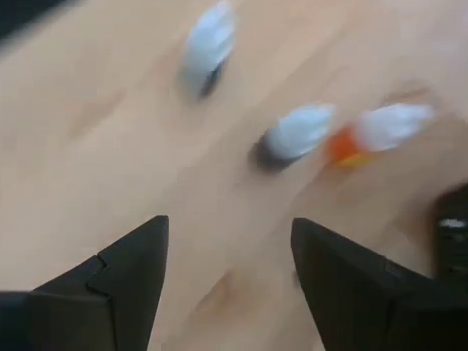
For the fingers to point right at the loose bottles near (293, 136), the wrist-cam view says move up.
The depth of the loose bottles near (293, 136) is 121 mm.
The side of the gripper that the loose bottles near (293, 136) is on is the right.
